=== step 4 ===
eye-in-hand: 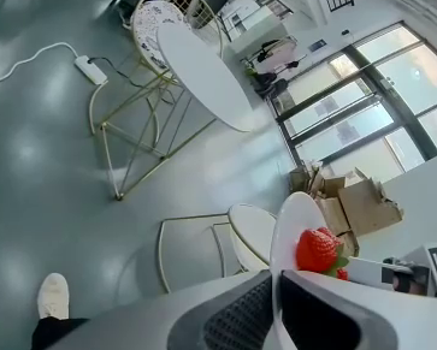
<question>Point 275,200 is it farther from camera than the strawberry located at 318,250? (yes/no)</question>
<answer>Yes.</answer>
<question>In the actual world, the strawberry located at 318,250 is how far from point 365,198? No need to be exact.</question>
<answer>284 centimeters.</answer>
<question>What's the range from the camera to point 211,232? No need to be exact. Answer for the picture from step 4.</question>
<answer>121 centimeters.</answer>
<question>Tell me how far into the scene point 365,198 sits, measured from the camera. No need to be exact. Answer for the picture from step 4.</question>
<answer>209 centimeters.</answer>
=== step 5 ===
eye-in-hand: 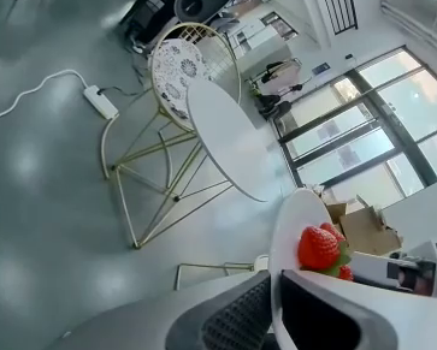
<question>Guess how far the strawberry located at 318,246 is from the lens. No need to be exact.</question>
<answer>13 centimeters.</answer>
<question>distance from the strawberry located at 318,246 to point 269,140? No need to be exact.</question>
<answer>417 centimeters.</answer>
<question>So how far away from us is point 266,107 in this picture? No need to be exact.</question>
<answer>436 centimeters.</answer>
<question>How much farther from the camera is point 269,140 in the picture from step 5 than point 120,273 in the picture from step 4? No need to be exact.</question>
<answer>334 centimeters.</answer>
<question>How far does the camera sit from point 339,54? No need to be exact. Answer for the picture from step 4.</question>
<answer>364 centimeters.</answer>
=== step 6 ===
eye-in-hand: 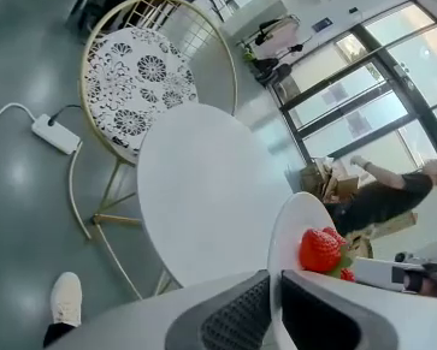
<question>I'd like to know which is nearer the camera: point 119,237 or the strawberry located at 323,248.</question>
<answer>The strawberry located at 323,248.</answer>
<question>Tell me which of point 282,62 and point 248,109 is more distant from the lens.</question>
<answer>Point 282,62.</answer>
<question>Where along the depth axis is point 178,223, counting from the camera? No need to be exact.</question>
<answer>25 centimeters.</answer>
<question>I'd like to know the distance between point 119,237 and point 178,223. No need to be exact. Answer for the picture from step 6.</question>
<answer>68 centimeters.</answer>
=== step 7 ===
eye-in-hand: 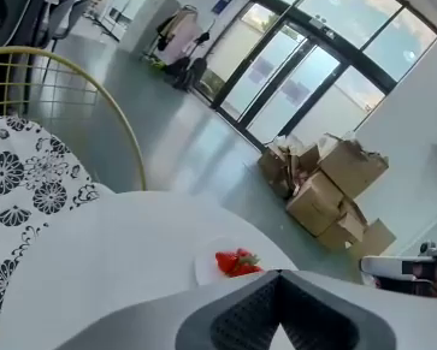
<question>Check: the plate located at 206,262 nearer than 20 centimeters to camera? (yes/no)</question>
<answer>No.</answer>
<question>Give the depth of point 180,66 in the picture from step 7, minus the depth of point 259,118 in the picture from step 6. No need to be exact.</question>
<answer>55 centimeters.</answer>
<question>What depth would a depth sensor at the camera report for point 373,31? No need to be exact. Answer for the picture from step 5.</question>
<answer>324 centimeters.</answer>
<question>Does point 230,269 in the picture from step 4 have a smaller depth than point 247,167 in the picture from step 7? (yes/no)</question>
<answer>Yes.</answer>
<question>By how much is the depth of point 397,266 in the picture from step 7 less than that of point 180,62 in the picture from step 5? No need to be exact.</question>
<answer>67 centimeters.</answer>
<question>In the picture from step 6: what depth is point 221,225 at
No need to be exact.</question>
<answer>31 centimeters.</answer>
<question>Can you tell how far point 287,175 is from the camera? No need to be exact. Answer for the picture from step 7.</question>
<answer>247 centimeters.</answer>
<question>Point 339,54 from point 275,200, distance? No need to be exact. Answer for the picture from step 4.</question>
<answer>447 centimeters.</answer>
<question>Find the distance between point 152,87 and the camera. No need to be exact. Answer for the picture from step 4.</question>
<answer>145 centimeters.</answer>
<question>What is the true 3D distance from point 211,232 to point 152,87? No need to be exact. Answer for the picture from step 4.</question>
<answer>122 centimeters.</answer>
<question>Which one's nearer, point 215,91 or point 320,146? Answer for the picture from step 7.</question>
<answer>Point 320,146.</answer>
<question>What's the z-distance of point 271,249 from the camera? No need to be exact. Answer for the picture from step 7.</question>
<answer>39 centimeters.</answer>
